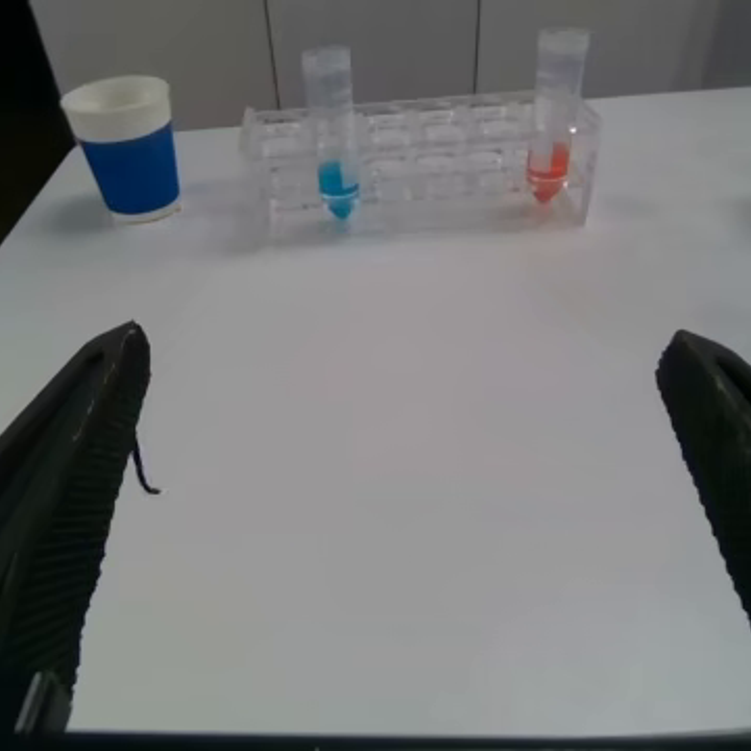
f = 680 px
- Length of the straight line joining the blue-and-white paper cup at pixel <117, 128> and the test tube at pixel <326, 61>, in cm? Digits only.
= 15.5
- how wide the blue-and-white paper cup at pixel <117, 128> is, in cm? Digits only.
= 6.3
- How long is the blue-and-white paper cup at pixel <117, 128> please, in cm? Digits only.
= 10.9
